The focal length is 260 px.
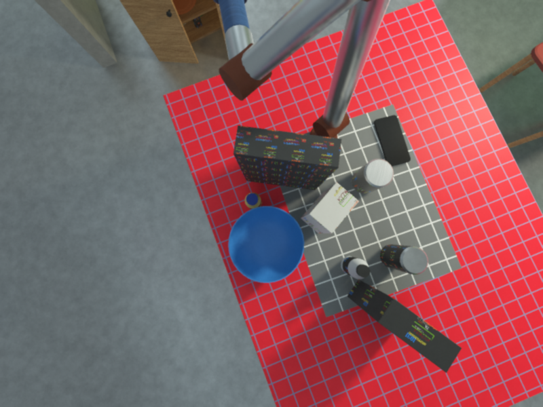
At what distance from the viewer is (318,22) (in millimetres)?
326

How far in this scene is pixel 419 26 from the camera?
2.628 ft

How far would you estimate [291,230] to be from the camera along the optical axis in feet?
2.299

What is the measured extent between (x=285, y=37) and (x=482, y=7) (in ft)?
7.505

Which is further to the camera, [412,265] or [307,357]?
[307,357]

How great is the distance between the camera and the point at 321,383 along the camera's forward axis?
683mm

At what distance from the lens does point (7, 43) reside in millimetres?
1719

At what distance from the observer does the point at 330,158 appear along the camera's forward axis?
0.484m

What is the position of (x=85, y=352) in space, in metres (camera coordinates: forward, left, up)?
(1.498, 1.089, -0.874)

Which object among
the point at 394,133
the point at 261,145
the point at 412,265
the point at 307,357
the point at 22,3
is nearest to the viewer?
the point at 261,145

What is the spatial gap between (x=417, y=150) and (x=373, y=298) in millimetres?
457

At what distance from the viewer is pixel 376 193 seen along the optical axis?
0.741 m

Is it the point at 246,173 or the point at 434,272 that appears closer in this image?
the point at 246,173

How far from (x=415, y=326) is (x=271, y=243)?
0.381 meters

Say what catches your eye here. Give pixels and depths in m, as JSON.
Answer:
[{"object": "bowl", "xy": [266, 244], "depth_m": 0.721}, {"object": "box", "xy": [286, 157], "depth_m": 0.484}, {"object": "phone", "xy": [391, 140], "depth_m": 0.750}]

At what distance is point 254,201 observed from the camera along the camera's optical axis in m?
0.649

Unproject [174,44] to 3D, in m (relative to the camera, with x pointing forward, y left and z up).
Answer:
(1.534, 0.581, 0.956)

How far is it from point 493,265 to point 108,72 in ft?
7.299
